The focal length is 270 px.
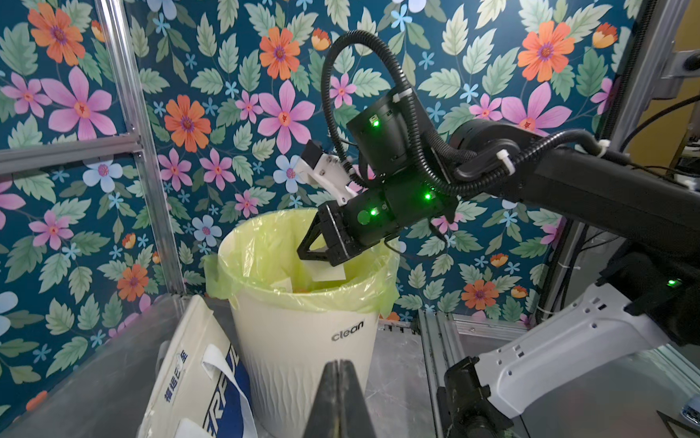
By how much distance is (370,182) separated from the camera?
0.896 feet

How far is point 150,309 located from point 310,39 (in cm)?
73.7

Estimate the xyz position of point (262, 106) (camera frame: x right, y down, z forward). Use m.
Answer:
(-0.196, -0.233, 0.589)

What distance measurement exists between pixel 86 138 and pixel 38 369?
0.422 meters

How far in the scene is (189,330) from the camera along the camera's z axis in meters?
0.294

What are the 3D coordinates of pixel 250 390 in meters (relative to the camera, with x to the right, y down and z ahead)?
(-0.029, 0.046, 0.075)

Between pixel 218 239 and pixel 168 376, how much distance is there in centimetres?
51.6

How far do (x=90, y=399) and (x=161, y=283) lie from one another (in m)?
0.300

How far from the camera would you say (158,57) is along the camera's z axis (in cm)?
58.2

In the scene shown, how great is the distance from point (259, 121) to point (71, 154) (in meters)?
0.350

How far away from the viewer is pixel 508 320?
70.6 cm

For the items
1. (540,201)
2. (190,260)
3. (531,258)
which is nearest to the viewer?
(540,201)

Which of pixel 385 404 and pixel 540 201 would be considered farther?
pixel 385 404

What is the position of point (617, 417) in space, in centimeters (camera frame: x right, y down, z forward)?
(51.2, 35.4, 51.2)

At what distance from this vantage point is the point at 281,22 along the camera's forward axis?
0.535 meters

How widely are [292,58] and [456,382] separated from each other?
612 mm

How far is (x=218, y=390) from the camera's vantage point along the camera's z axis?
315mm

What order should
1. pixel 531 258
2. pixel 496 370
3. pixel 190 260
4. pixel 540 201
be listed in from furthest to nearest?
pixel 190 260 > pixel 531 258 > pixel 496 370 > pixel 540 201

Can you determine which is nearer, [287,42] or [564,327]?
[564,327]

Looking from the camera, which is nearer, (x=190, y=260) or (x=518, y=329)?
(x=518, y=329)

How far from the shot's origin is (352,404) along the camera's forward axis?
69 millimetres

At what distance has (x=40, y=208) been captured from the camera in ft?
1.507

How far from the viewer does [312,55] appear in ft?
1.796
